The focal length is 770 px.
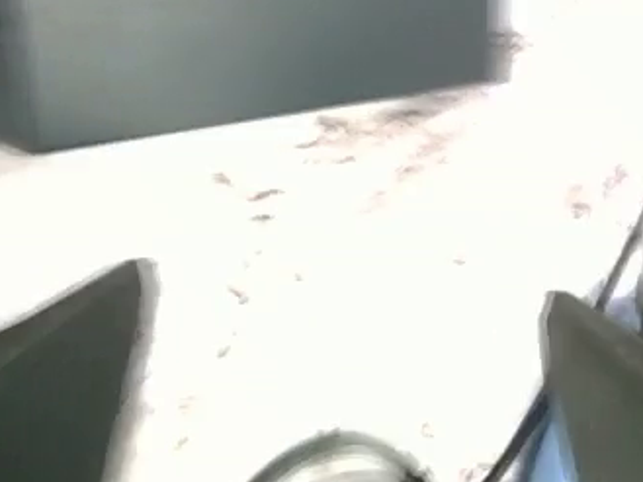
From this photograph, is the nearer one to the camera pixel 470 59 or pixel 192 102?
pixel 192 102

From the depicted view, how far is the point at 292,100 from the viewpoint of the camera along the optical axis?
0.195 m

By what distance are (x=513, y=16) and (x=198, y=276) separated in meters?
0.174

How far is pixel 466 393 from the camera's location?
33.3 cm

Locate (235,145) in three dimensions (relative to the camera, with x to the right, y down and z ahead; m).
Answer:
(-0.024, -0.027, 0.217)

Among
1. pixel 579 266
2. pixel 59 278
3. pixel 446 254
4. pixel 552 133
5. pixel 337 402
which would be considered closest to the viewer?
pixel 59 278

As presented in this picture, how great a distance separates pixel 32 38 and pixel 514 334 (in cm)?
26.6

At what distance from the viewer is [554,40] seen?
330 mm

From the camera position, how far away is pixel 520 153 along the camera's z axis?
327 millimetres

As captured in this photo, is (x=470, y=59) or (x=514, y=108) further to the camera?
(x=514, y=108)

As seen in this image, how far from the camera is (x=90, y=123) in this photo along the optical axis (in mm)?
158

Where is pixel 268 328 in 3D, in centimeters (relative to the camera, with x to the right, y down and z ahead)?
(-1.6, 2.7, 24.0)

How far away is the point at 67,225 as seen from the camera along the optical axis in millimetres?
186

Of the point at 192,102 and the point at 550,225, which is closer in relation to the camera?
the point at 192,102

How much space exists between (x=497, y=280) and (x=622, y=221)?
12.9cm

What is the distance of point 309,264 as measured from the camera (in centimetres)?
24.8

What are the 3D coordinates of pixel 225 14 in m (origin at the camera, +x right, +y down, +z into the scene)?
(-0.022, -0.052, 0.175)

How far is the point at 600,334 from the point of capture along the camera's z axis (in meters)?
0.119

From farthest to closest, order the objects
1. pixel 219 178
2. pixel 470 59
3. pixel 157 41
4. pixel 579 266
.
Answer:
pixel 579 266, pixel 470 59, pixel 219 178, pixel 157 41

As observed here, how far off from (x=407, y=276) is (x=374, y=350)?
3.0 centimetres

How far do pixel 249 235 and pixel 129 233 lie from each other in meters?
0.040

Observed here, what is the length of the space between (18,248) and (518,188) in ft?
0.720

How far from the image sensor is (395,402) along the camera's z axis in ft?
0.972
